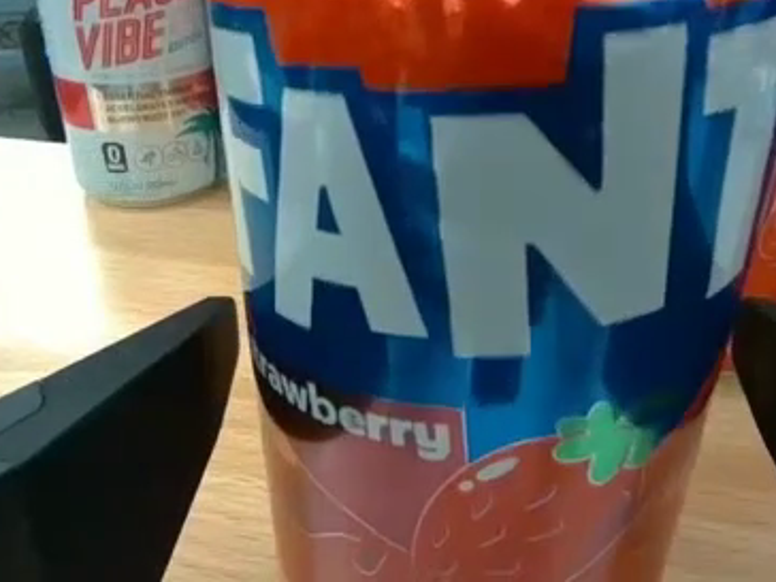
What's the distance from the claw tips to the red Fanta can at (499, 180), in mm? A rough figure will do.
53
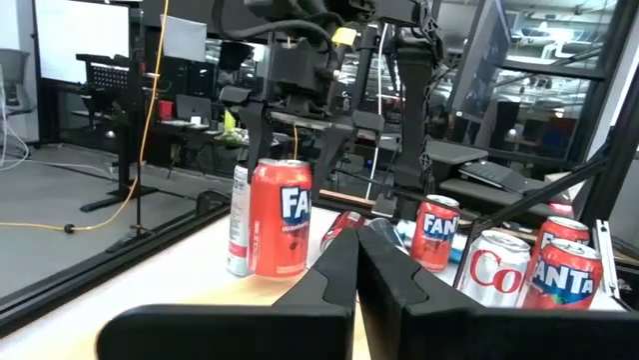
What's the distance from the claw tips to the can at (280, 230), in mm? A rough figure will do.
231
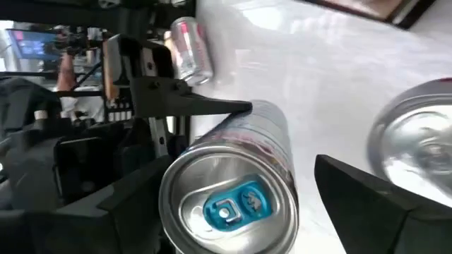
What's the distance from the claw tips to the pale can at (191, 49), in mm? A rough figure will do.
355
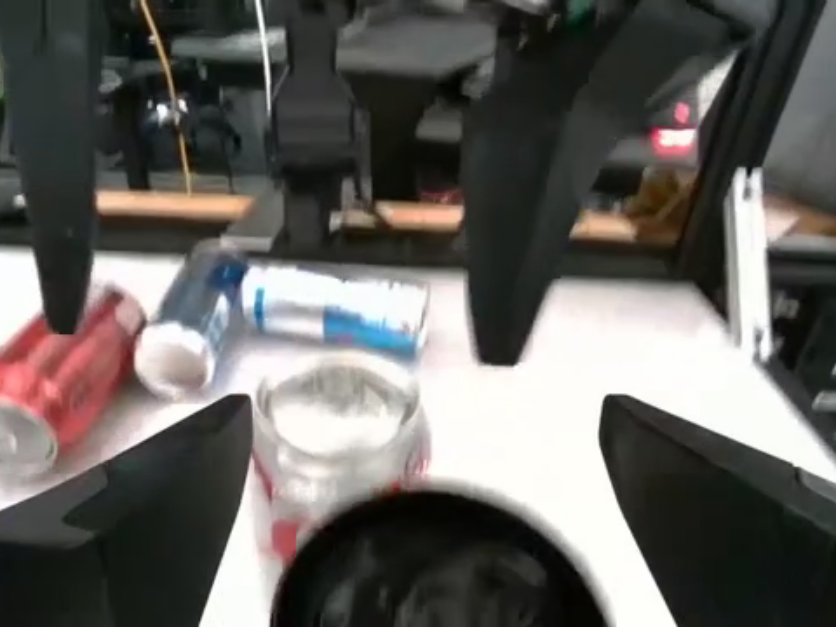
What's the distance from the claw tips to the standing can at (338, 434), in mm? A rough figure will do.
71
